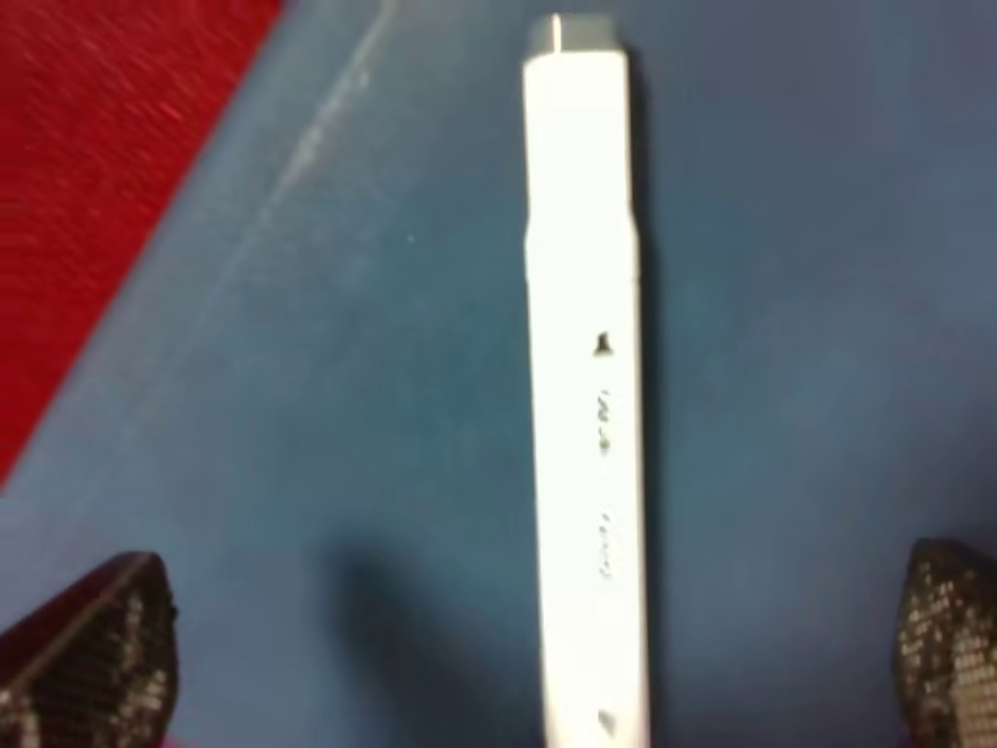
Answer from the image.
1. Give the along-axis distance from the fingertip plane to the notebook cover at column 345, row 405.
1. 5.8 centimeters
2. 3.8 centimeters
2
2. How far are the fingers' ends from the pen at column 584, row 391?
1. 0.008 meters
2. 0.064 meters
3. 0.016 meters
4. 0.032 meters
4
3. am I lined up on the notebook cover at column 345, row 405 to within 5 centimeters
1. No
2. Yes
2
